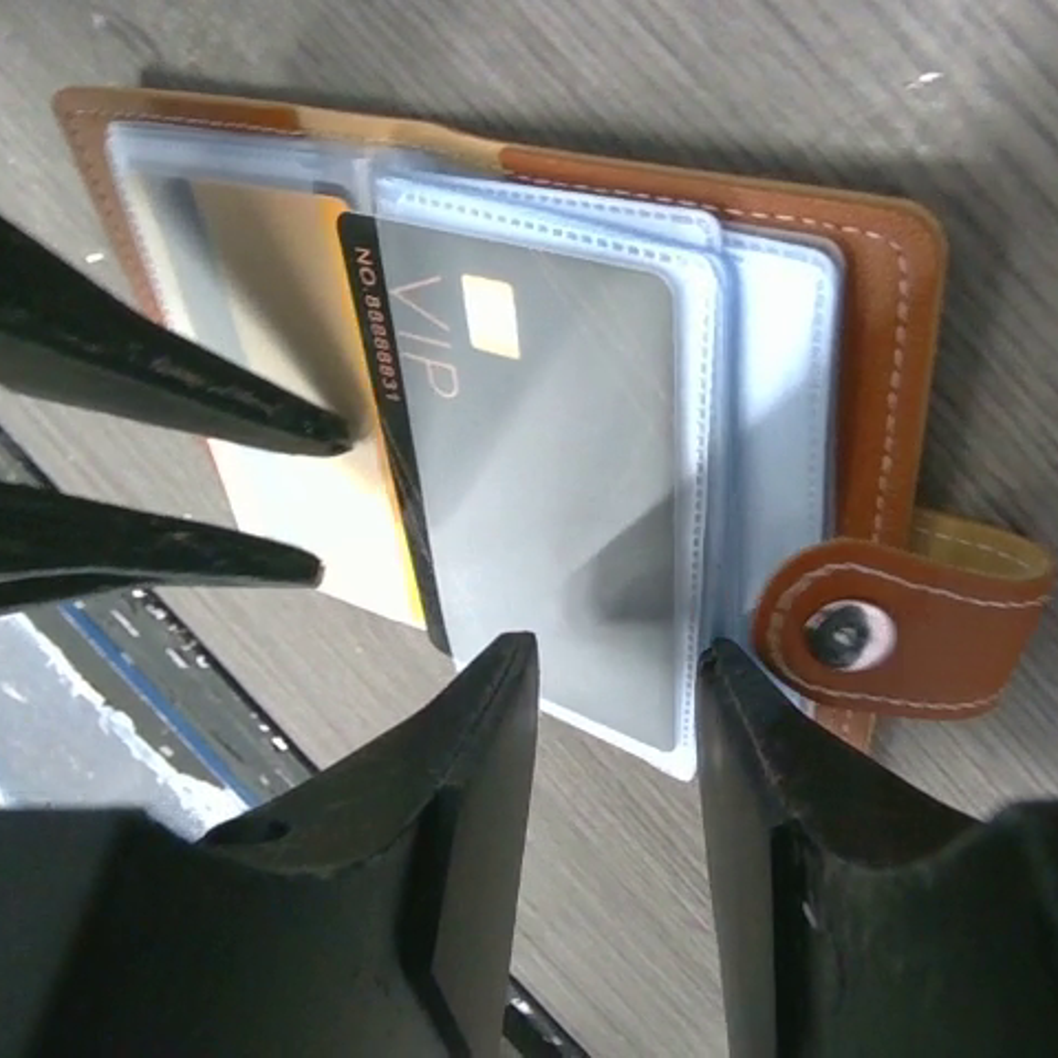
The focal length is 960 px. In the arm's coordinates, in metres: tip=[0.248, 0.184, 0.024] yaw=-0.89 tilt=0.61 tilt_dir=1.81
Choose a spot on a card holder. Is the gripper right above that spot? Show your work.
Card holder: at (942, 583)
Where the gripper would land: (621, 644)
Gap right in the picture ≈ 0.046 m
Gap up in the picture ≈ 0.033 m
Picture right, in the arm's axes = (cos(yaw), sin(yaw)) = (cos(-0.89), sin(-0.89)) = (0.629, -0.777)
Picture up, in the arm's axes = (-sin(yaw), cos(yaw)) = (0.777, 0.629)
Move = gap right × picture right + gap up × picture up = 0.046 × (0.629, -0.777) + 0.033 × (0.777, 0.629) = (0.055, -0.015) m
Goal = tip + move = (0.248, 0.184) + (0.055, -0.015) = (0.303, 0.169) m
Length of the move = √(0.055² + (-0.015)²) = 0.057 m
Lined up (within 0.02 m)? 0.057 ≥ 0.02, so no
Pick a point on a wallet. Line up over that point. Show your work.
Wallet: at (624, 353)
Where the gripper would land: (621, 644)
Gap right in the picture ≈ 0.002 m
Gap up in the picture ≈ 0.051 m
Picture right, in the arm's axes = (cos(yaw), sin(yaw)) = (cos(-0.89), sin(-0.89)) = (0.629, -0.777)
Picture up, in the arm's axes = (-sin(yaw), cos(yaw)) = (0.777, 0.629)
Move = gap right × picture right + gap up × picture up = 0.002 × (0.629, -0.777) + 0.051 × (0.777, 0.629) = (0.041, 0.031) m
Goal = tip + move = (0.248, 0.184) + (0.041, 0.031) = (0.289, 0.215) m
Length of the move = √(0.041² + 0.031²) = 0.051 m
Lined up already (within 0.02 m)? 0.051 ≥ 0.02, so no
